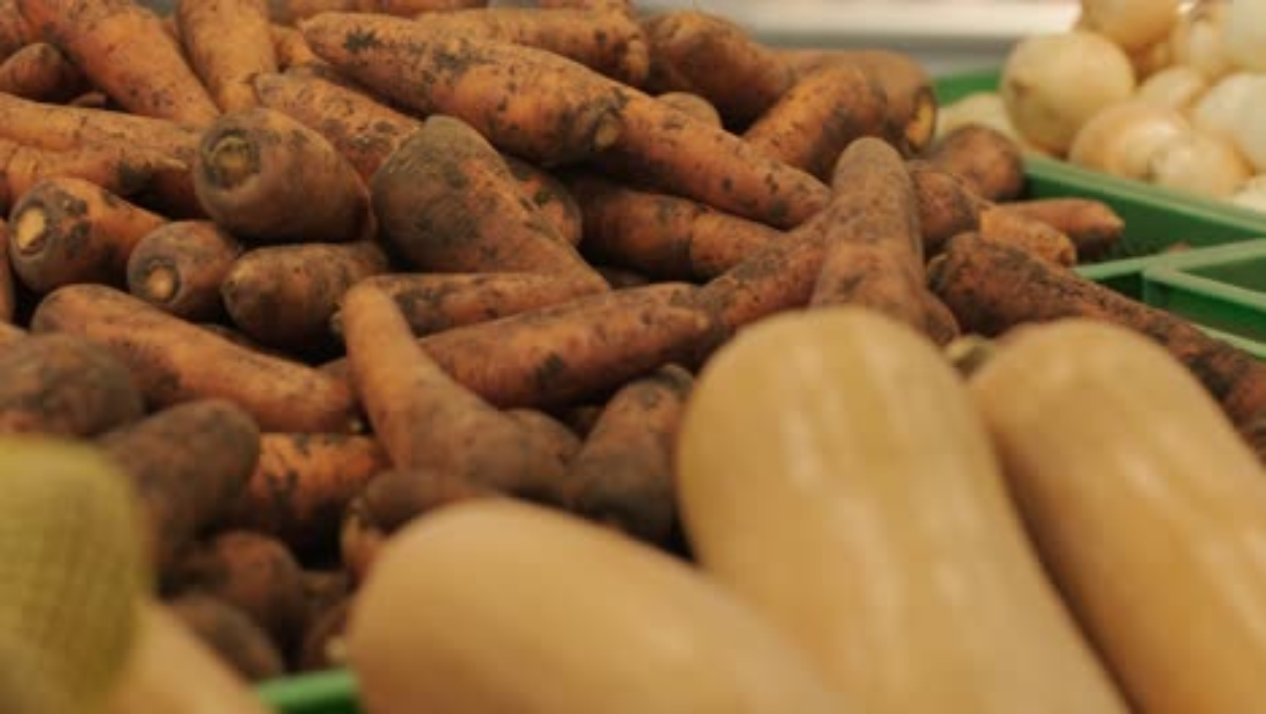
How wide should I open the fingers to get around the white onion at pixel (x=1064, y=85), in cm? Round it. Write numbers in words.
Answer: Eight centimetres
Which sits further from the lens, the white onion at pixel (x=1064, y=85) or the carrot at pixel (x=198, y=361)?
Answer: The white onion
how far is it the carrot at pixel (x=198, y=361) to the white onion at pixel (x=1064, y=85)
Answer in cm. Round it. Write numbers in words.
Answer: Seventy-two centimetres
